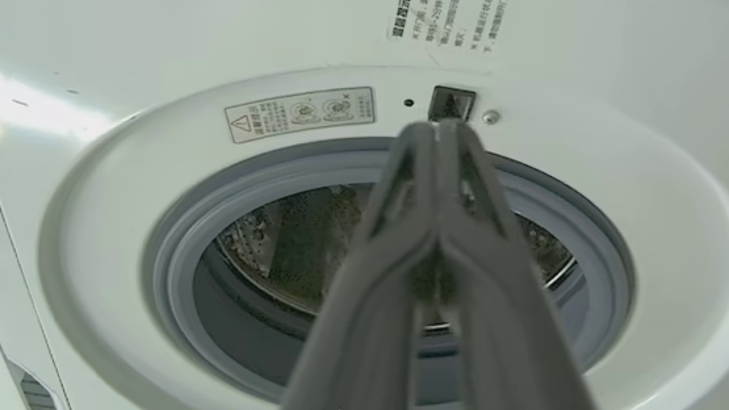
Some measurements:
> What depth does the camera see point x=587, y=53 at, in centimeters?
Approx. 27.9 cm
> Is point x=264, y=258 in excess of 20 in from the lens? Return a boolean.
True
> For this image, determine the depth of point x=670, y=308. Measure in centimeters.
Approx. 45.8 cm
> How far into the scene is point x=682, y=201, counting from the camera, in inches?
Approx. 14.7 in
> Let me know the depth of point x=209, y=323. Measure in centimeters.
Approx. 52.3 cm
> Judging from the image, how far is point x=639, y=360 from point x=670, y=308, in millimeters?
Approx. 74 mm
